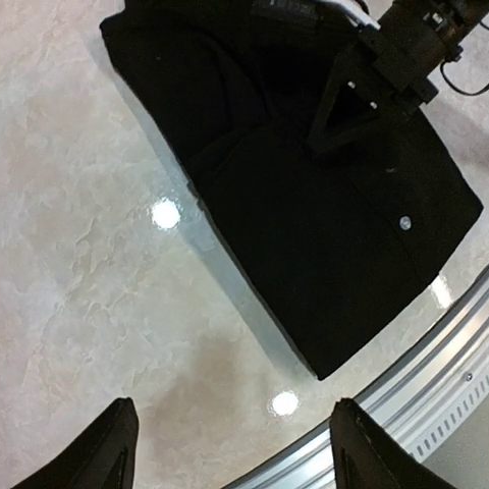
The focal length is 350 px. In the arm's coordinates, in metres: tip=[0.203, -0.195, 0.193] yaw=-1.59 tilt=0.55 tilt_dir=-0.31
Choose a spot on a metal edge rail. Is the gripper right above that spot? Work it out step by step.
Metal edge rail: pixel (422, 397)
Where the gripper would land: (193, 323)
Offset right in the picture: about 0.237 m
Offset up in the picture: about -0.096 m
Picture right, in the arm's axes = (cos(yaw), sin(yaw)) = (cos(-1.59), sin(-1.59)) = (-0.019, -1.000)
Picture up, in the arm's axes = (-sin(yaw), cos(yaw)) = (1.000, -0.019)
Move = offset right * picture right + offset up * picture up = 0.237 * (-0.019, -1.000) + (-0.096) * (1.000, -0.019) = (-0.101, -0.235) m
Target = tip + move = (0.203, -0.195) + (-0.101, -0.235) = (0.102, -0.430) m
Distance to move = sqrt((-0.101)^2 + (-0.235)^2) = 0.256 m
Lined up (within 0.02 m)? 0.256 >= 0.02, so no
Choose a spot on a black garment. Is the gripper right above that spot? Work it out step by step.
Black garment: pixel (309, 224)
Where the gripper would land: (193, 323)
Offset right in the picture: about 0.090 m
Offset up in the picture: about 0.081 m
Picture right, in the arm's axes = (cos(yaw), sin(yaw)) = (cos(-1.59), sin(-1.59)) = (-0.019, -1.000)
Picture up, in the arm's axes = (-sin(yaw), cos(yaw)) = (1.000, -0.019)
Move = offset right * picture right + offset up * picture up = 0.090 * (-0.019, -1.000) + 0.081 * (1.000, -0.019) = (0.079, -0.092) m
Target = tip + move = (0.203, -0.195) + (0.079, -0.092) = (0.282, -0.287) m
Distance to move = sqrt(0.079^2 + (-0.092)^2) = 0.121 m
Lined up (within 0.02 m)? 0.121 >= 0.02, so no
